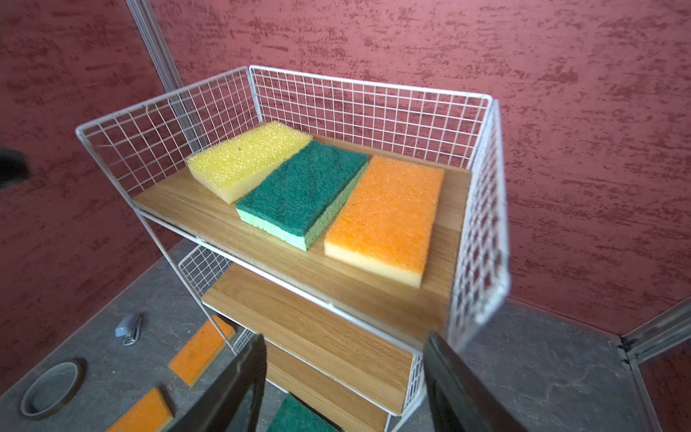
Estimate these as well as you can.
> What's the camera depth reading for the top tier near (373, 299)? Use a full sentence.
From the viewpoint of this photo, the top tier near (373, 299) is 15.8 cm away.
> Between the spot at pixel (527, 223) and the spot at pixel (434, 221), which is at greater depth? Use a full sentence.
As for the spot at pixel (527, 223) and the spot at pixel (434, 221), the farther away is the spot at pixel (527, 223).
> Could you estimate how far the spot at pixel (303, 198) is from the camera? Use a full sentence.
The estimated depth of the spot at pixel (303, 198) from the camera is 20.0 cm.
